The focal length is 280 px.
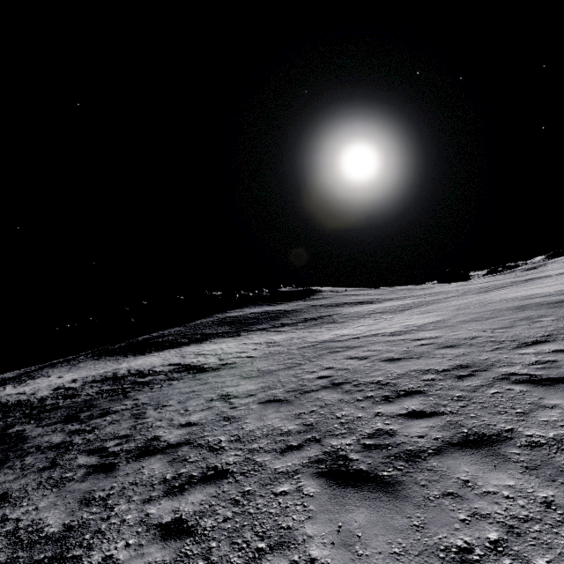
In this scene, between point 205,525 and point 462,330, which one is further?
point 462,330

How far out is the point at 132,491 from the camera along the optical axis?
16.3 feet

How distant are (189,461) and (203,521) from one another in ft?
6.57

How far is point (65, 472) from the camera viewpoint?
668cm

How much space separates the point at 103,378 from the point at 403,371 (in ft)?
72.7

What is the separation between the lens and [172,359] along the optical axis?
77.3 ft

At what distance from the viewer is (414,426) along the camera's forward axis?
461cm

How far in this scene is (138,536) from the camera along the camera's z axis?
3.75m

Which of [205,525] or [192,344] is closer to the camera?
[205,525]

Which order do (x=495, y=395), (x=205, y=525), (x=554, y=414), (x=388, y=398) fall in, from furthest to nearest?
(x=388, y=398), (x=495, y=395), (x=554, y=414), (x=205, y=525)

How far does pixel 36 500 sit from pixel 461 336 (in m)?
12.5

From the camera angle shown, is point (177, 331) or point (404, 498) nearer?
point (404, 498)

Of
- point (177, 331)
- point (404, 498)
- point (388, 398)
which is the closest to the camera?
point (404, 498)

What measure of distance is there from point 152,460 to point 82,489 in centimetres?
131

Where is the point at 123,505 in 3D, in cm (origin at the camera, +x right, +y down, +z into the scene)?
(-256, 361, 456)

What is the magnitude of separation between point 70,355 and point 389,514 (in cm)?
5985

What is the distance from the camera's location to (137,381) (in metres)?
18.2

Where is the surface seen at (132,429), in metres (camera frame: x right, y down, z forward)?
(-4.52, 4.47, 8.53)

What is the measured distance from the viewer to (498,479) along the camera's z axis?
3.09 meters

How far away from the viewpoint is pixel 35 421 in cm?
1355

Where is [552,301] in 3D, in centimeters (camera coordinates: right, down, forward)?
(1246, 91, 1301)

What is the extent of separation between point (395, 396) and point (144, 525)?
16.1ft

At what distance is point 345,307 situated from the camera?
44625 millimetres
